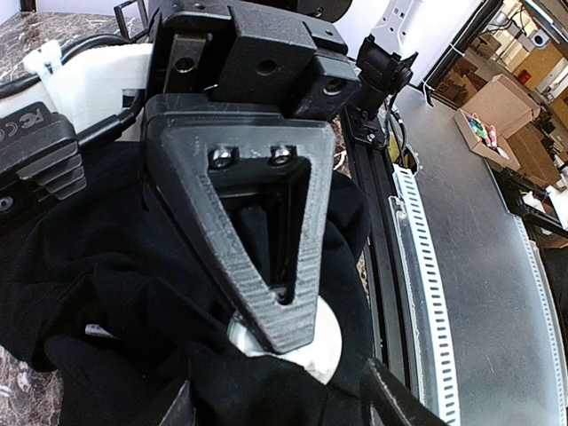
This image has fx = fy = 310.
less depth (the spot at [130, 216] vs the brooch at [327, 353])	the brooch at [327, 353]
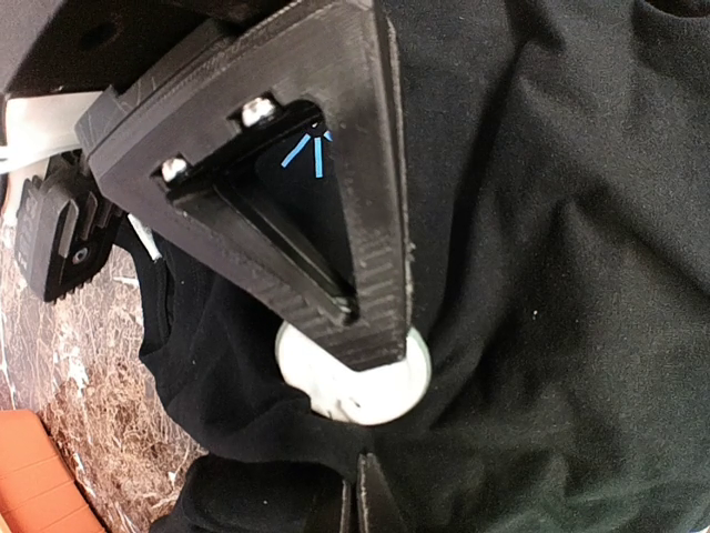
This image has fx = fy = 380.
less depth (the spot at [104, 401] vs the brooch at [383, 394])	the brooch at [383, 394]
